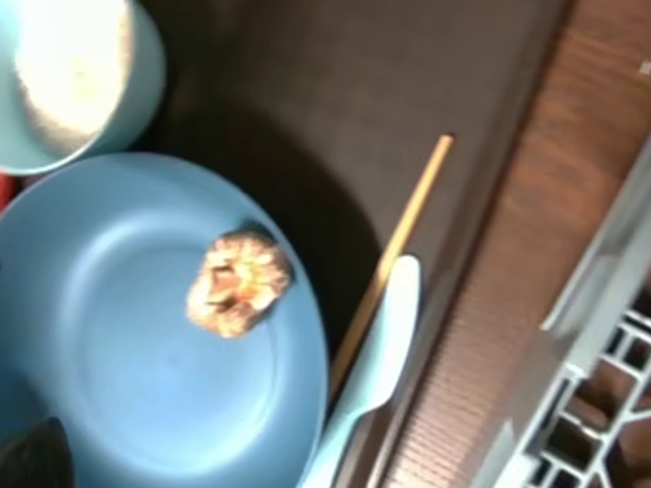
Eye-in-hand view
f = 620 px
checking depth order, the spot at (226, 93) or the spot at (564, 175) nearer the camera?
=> The spot at (564, 175), I think.
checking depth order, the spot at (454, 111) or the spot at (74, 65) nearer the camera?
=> The spot at (454, 111), I think.
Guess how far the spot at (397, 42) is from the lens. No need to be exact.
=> 31cm or so.
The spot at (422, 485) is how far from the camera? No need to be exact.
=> The spot at (422, 485) sits about 30cm away.
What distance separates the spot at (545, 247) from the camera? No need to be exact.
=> Around 28cm.
